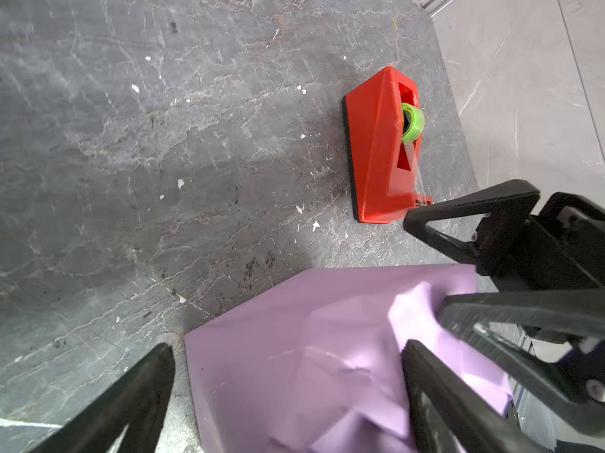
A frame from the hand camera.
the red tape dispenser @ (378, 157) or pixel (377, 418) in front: pixel (377, 418)
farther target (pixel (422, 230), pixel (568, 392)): pixel (422, 230)
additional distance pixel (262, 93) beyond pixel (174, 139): 5.7cm
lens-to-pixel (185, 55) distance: 19.6cm
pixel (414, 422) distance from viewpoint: 8.7cm
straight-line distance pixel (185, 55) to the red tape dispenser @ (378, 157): 20.4cm
